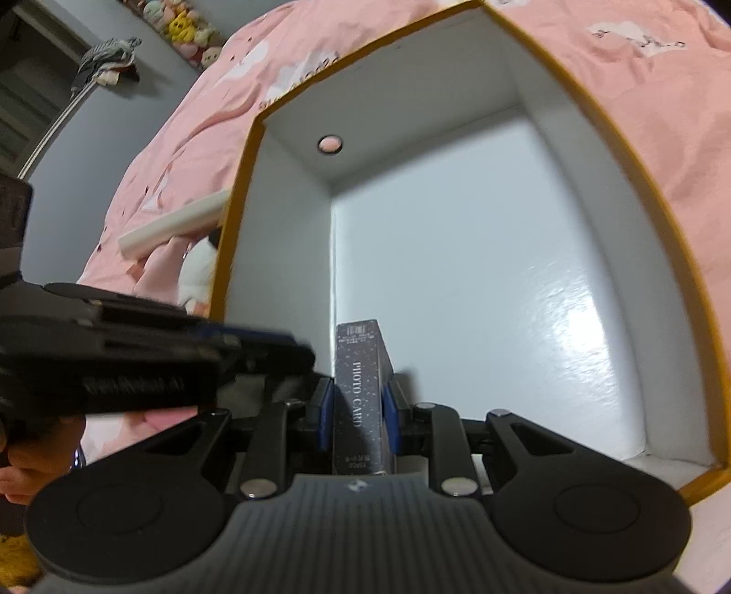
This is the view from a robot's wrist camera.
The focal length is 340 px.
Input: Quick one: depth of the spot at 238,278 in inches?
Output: About 7.3 in.
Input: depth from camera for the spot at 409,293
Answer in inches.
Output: About 8.4 in.
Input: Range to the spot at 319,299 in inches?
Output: About 9.4 in.
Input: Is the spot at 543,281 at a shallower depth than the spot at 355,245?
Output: Yes.
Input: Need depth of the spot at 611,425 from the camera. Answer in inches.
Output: About 4.8 in.
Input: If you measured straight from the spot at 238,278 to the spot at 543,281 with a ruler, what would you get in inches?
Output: About 6.7 in.
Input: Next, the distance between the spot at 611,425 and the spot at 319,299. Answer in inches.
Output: About 7.9 in.
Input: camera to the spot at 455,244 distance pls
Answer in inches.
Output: About 8.1 in.
